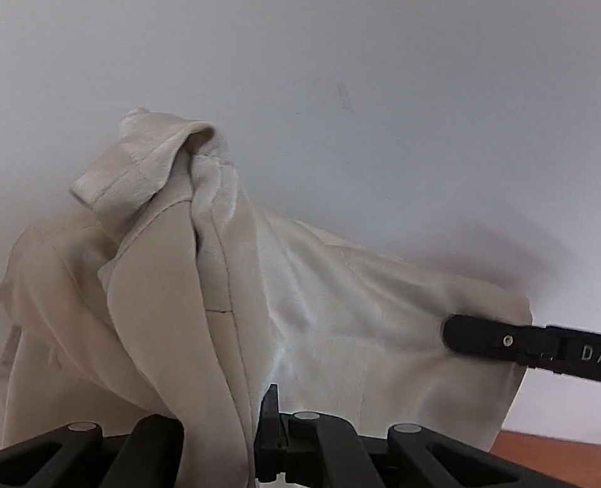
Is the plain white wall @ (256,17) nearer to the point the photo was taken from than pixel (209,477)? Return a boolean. false
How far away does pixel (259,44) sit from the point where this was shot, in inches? 7.8 in
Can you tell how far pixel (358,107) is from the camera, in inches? 8.9 in
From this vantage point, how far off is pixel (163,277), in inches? 3.7 in
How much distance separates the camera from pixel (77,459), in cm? 7.1 cm
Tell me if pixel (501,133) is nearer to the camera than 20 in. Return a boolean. true
